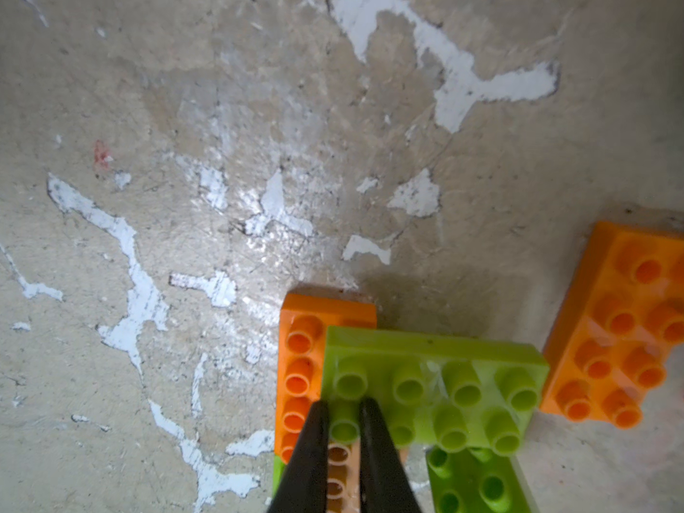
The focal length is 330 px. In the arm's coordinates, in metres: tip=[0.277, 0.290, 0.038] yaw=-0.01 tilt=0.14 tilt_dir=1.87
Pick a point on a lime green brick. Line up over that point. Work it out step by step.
Lime green brick: pixel (456, 389)
Where the gripper would land: (343, 418)
Offset right in the image ≈ 0.031 m
Offset up in the image ≈ 0.011 m
Image right, in the arm's axes = (cos(yaw), sin(yaw)) = (cos(-0.01), sin(-0.01)) = (1.000, -0.010)
Image up, in the arm's axes = (-sin(yaw), cos(yaw)) = (0.010, 1.000)
Move = offset right · image right + offset up · image up = 0.031 · (1.000, -0.010) + 0.011 · (0.010, 1.000) = (0.031, 0.011) m
Target = tip + move = (0.277, 0.290) + (0.031, 0.011) = (0.308, 0.301) m
Length of the move = √(0.031² + 0.011²) = 0.033 m
Already lined up (within 0.02 m)? 0.033 ≥ 0.02, so no
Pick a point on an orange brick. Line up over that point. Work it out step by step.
Orange brick: pixel (646, 275)
Where the gripper would land: (343, 418)
Offset right in the image ≈ 0.085 m
Offset up in the image ≈ 0.039 m
Image right, in the arm's axes = (cos(yaw), sin(yaw)) = (cos(-0.01), sin(-0.01)) = (1.000, -0.010)
Image up, in the arm's axes = (-sin(yaw), cos(yaw)) = (0.010, 1.000)
Move = offset right · image right + offset up · image up = 0.085 · (1.000, -0.010) + 0.039 · (0.010, 1.000) = (0.085, 0.038) m
Target = tip + move = (0.277, 0.290) + (0.085, 0.038) = (0.362, 0.328) m
Length of the move = √(0.085² + 0.038²) = 0.093 m
Already lined up (within 0.02 m)? 0.093 ≥ 0.02, so no
